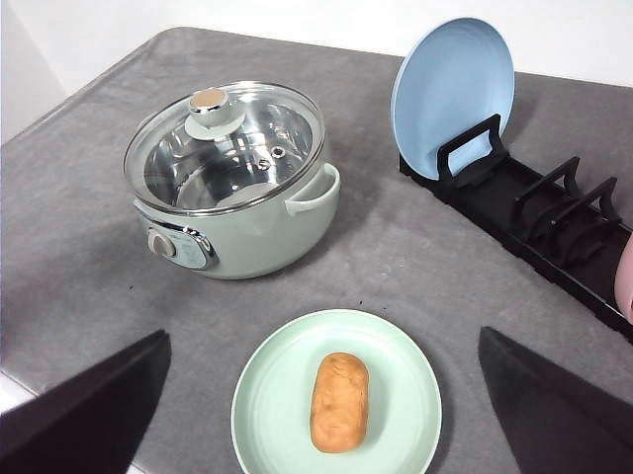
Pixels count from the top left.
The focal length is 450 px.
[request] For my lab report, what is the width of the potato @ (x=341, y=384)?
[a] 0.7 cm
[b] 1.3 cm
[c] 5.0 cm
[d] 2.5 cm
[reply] c
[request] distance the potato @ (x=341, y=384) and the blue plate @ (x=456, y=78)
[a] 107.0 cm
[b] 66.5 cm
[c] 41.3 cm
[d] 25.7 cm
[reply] c
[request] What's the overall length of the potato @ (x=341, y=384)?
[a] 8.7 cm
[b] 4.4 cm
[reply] a
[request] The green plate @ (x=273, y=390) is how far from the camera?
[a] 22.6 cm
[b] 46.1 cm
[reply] b
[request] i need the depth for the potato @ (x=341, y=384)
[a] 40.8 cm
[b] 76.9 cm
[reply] a
